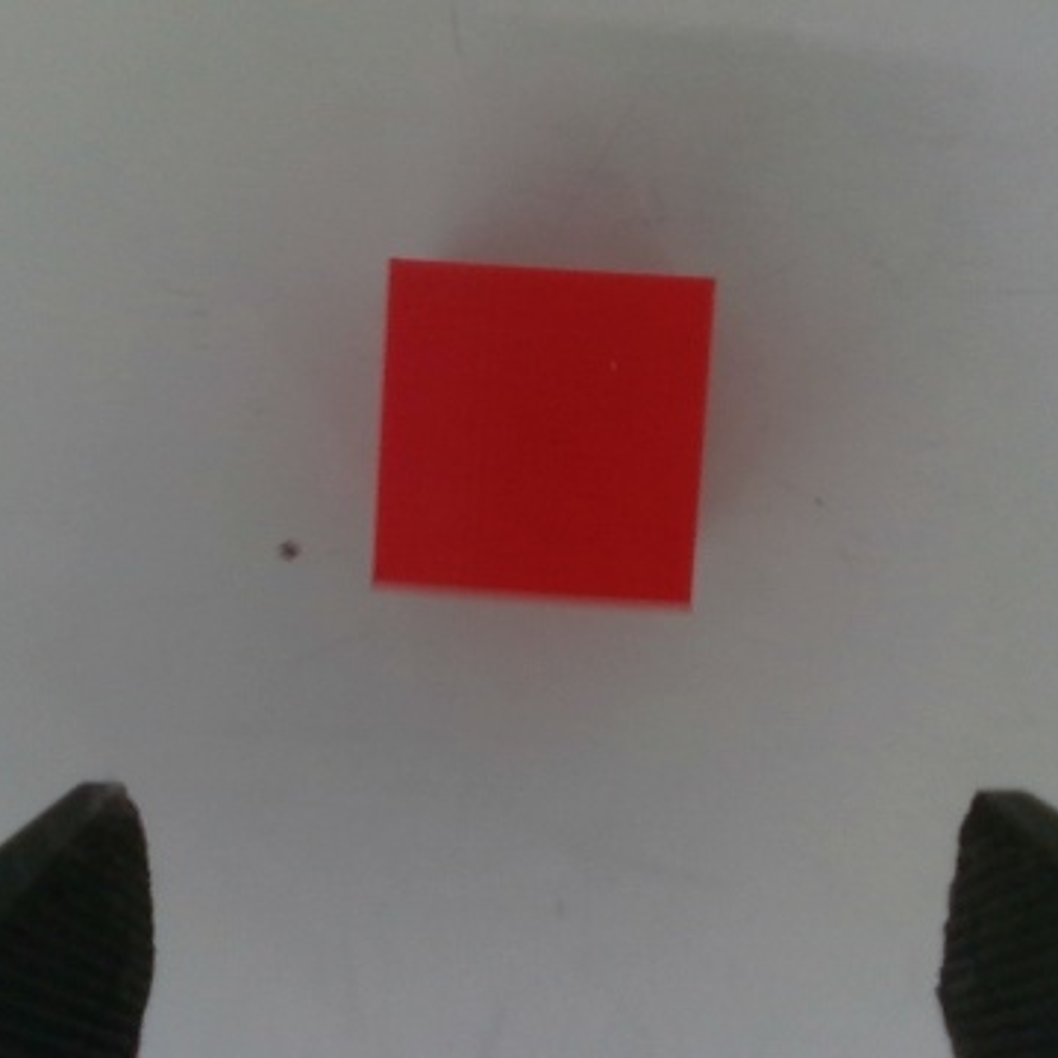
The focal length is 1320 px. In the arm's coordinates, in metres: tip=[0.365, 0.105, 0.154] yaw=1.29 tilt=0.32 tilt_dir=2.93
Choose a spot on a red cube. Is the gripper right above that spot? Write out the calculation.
Red cube: at (545, 357)
Going straight down, the gripper lands at: (526, 675)
Error right in the image ≈ 0.003 m
Error up in the image ≈ 0.057 m
Image right, in the arm's axes = (cos(yaw), sin(yaw)) = (cos(1.29), sin(1.29)) = (0.277, 0.961)
Image up, in the arm's axes = (-sin(yaw), cos(yaw)) = (-0.961, 0.277)
Move = error right × image right + error up × image up = 0.003 × (0.277, 0.961) + 0.057 × (-0.961, 0.277) = (-0.054, 0.019) m
New position = tip + move = (0.365, 0.105) + (-0.054, 0.019) = (0.311, 0.124) m
Length of the move = √((-0.054)² + 0.019²) = 0.057 m
Lined up (within 0.02 m)? 0.057 ≥ 0.02, so no
